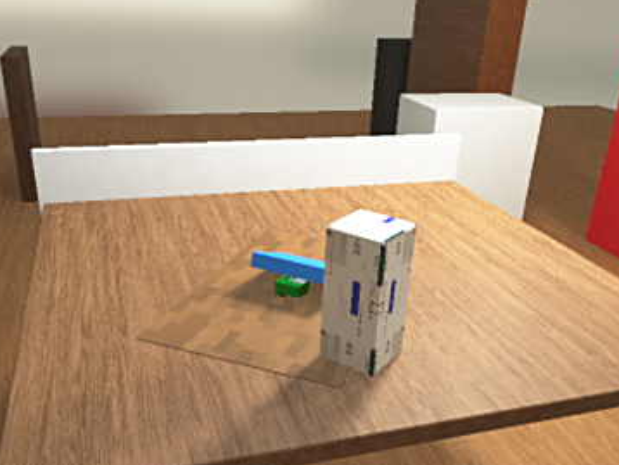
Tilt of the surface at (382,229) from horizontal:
0 deg
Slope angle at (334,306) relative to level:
90 deg
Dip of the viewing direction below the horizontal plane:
21 deg
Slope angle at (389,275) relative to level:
90 deg
